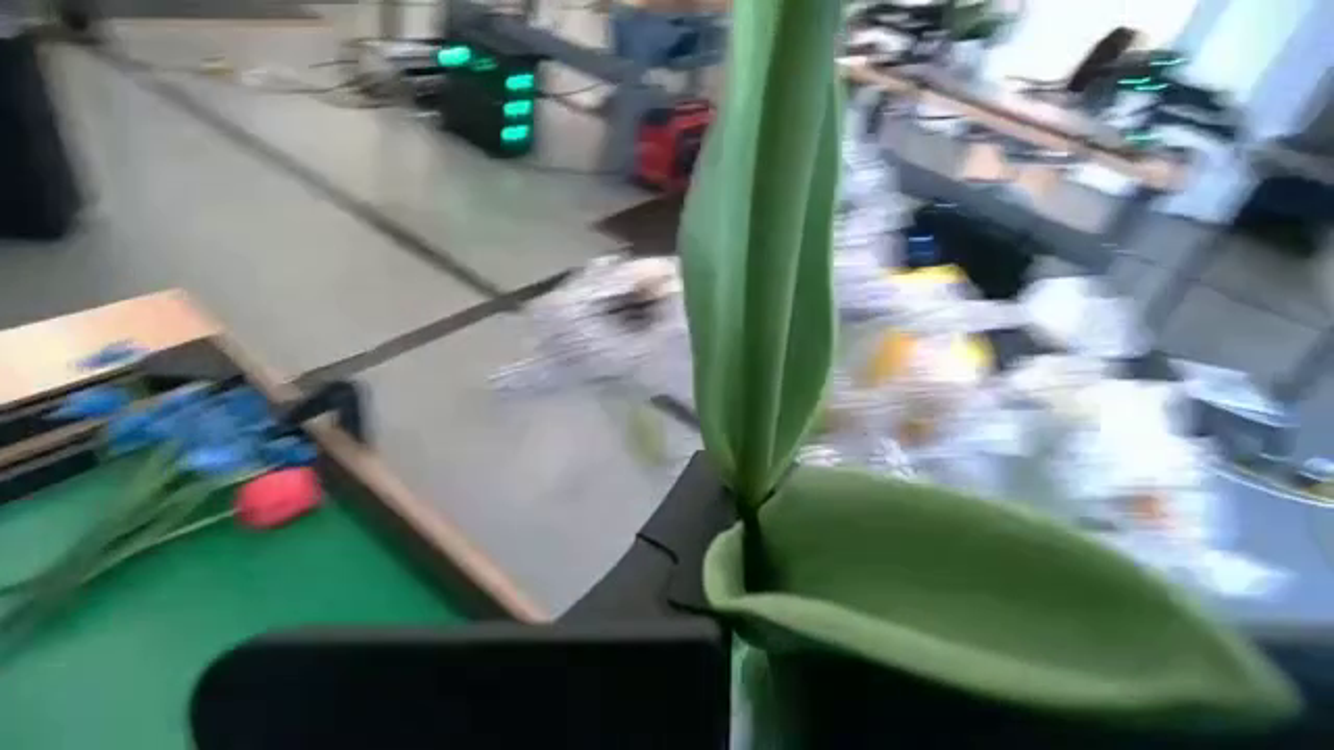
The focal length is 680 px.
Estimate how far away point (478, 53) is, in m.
3.35
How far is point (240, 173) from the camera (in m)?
2.72
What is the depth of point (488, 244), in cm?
268.6
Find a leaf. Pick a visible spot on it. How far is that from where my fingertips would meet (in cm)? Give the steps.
Where the fingertips would meet: at (732, 488), depth ≈ 10.9 cm
Leaf: at (1039, 605), depth ≈ 6.5 cm
Ahead = object depth - fingertip depth = 6.5 - 10.9 = -4.4 cm
Right of the fingertips ≈ 2.5 cm
Down from the fingertips ≈ 0.4 cm
Straight-line distance = √(ahead² + right² + down²) = √((-4.4)² + 2.5² + 0.4²) = 5.1 cm
